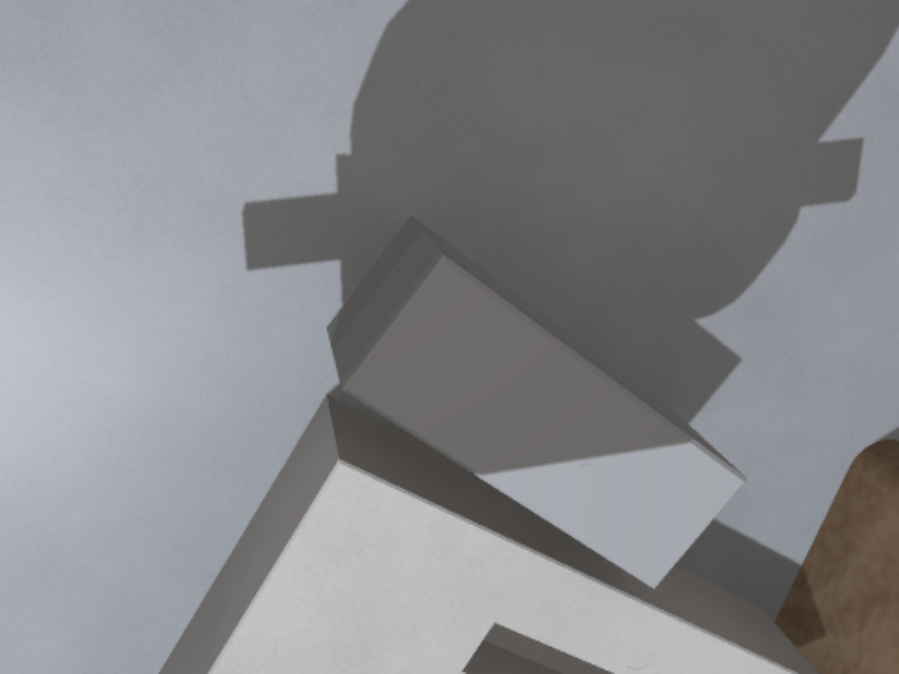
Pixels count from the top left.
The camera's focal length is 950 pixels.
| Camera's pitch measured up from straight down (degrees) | 21 |
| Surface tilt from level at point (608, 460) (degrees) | 0 |
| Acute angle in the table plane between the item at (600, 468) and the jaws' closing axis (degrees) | 38 |
